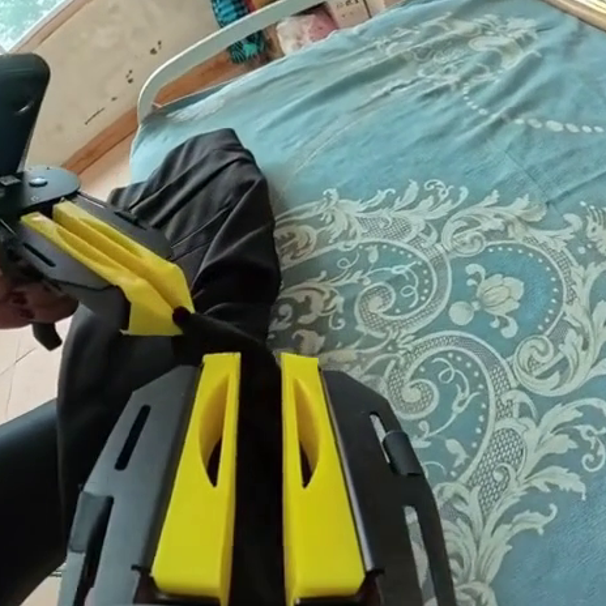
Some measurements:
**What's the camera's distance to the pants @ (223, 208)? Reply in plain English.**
Looks like 39.7cm.

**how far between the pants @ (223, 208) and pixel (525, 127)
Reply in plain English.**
It comes to 37.1cm.

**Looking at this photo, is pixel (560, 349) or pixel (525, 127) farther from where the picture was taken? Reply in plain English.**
Pixel (525, 127).

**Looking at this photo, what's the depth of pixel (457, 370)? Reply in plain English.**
The camera is 26.9cm from pixel (457, 370).

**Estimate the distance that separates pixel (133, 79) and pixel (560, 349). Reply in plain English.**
Around 348.1cm.

